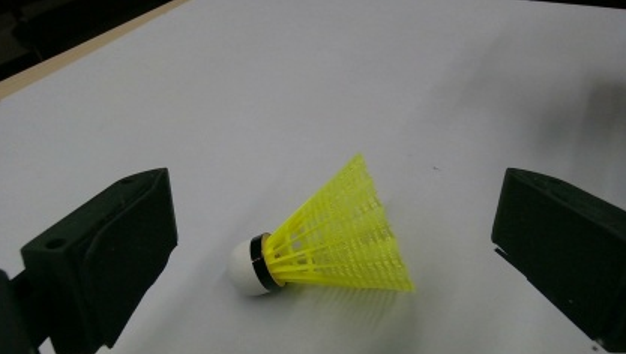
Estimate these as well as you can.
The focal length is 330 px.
Give a pixel on the yellow shuttlecock, and its distance along the optical axis in centimetres.
column 332, row 233, 13.1 cm
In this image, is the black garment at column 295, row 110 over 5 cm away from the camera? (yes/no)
I don't see a black garment.
For my depth test, please say which of the point at column 611, row 110 and the point at column 400, row 260 is the farther object. Reply in plain English.
The point at column 611, row 110 is more distant.
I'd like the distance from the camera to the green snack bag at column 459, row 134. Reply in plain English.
I can't find the green snack bag in this picture.
